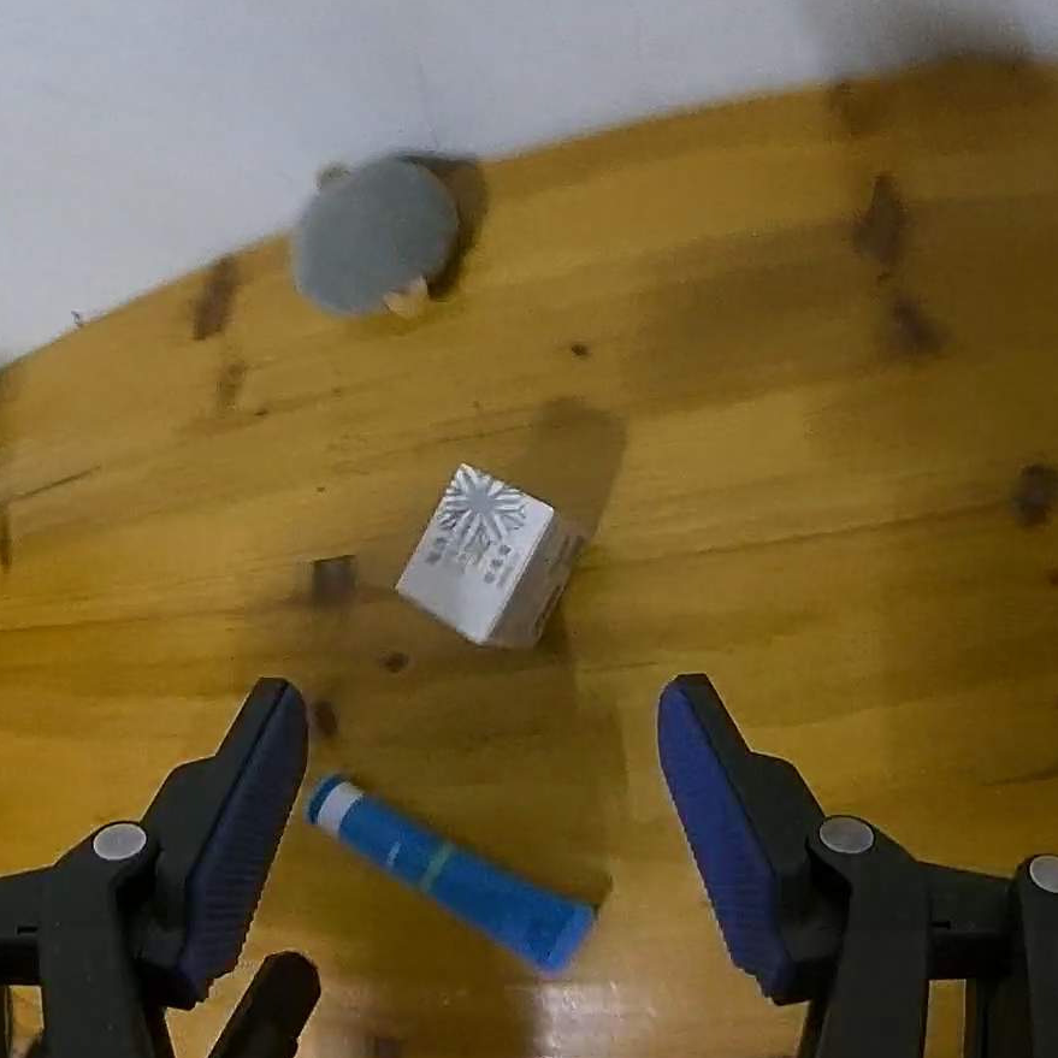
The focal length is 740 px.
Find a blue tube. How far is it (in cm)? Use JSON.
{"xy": [525, 917], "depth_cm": 20.3}
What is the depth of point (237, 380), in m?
0.312
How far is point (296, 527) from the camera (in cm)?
28.3
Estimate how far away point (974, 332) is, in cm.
20.3
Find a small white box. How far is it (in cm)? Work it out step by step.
Location: (491, 565)
Edges: (457, 629), (528, 494)
Size in the image = sqrt((528 - 457)**2 + (629 - 494)**2) = 153 px
True size ~ 4.4 cm
Distance = focal length * true size / size in the image = 740 * 4.4 / 153 = 21.3 cm
